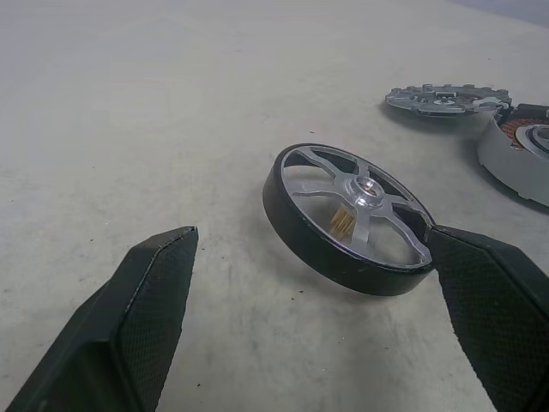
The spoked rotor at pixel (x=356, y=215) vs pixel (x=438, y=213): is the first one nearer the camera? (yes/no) Yes.
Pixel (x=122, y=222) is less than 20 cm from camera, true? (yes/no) Yes.
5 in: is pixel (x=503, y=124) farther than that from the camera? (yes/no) Yes.
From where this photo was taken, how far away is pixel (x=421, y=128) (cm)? 22.8 cm.
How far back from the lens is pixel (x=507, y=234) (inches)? 6.3 in.
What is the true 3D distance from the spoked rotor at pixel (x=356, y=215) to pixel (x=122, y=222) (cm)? 9.5 cm.
